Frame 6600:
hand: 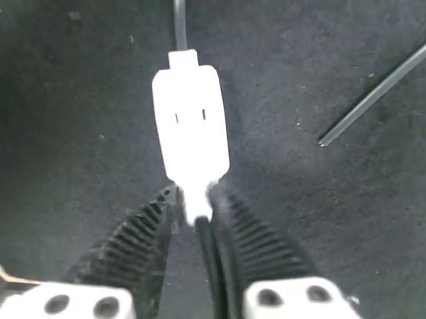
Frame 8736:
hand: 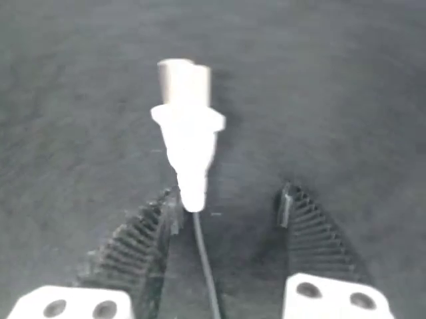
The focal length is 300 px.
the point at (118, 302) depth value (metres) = 0.071
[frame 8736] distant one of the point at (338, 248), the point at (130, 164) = point at (130, 164)
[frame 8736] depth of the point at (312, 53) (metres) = 0.103
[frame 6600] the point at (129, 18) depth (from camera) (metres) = 0.131
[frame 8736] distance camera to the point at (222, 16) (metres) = 0.099
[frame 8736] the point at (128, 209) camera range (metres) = 0.119
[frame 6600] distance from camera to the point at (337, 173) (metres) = 0.163
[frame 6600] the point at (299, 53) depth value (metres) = 0.136
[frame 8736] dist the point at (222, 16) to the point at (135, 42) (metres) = 0.030
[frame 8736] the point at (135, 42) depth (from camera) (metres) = 0.100
